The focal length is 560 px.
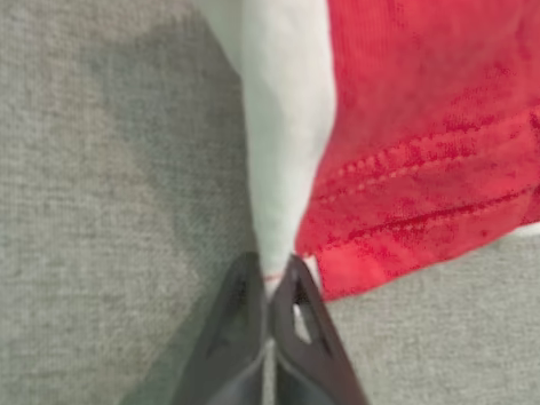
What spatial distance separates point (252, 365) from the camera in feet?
0.253

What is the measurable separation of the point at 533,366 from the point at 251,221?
0.323ft

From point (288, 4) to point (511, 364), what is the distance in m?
0.118

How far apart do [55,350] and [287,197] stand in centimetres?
4.2

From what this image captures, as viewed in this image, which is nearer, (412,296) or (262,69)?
(262,69)

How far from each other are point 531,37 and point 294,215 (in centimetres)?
5.0

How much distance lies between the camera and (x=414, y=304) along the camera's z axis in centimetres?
12.9

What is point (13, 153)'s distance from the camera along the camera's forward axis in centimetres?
8.4

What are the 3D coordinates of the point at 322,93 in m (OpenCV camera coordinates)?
(0.007, -0.015, 0.079)

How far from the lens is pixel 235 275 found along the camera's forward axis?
0.315 ft

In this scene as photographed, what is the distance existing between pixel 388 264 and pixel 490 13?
5.3 cm

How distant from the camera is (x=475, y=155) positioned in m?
0.109

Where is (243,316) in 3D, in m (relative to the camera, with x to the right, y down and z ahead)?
(-0.004, 0.018, 0.089)

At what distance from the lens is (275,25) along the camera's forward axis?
7.3cm

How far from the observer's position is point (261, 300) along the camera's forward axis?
90 mm

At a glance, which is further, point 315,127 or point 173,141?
point 173,141

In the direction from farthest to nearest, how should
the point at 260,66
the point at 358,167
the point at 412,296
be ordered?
the point at 412,296 > the point at 358,167 > the point at 260,66

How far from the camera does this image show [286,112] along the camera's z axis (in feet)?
0.259

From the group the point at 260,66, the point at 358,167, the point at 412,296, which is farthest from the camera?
the point at 412,296

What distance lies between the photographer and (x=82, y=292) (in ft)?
0.279

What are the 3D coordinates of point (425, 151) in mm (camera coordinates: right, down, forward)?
(29, -9, 105)

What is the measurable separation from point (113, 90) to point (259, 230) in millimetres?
35

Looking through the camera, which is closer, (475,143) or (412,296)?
(475,143)
